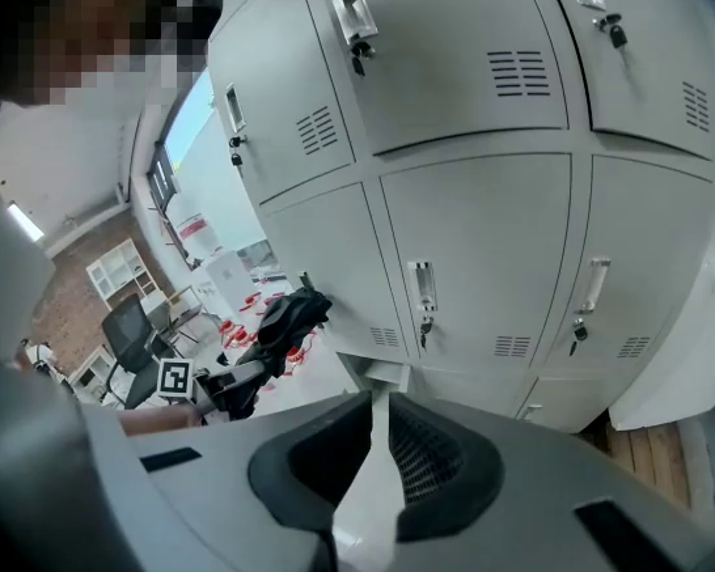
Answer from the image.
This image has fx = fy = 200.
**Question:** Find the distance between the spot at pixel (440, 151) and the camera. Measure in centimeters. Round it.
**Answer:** 23cm.

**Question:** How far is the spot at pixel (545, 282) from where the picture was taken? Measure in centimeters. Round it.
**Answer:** 24cm.

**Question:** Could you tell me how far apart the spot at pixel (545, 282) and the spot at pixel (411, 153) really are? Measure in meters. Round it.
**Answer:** 0.30m.

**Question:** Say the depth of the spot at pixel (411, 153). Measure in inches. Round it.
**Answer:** 10in.

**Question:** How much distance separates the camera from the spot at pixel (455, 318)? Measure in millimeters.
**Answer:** 372mm.

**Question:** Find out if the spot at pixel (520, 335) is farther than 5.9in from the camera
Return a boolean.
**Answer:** True

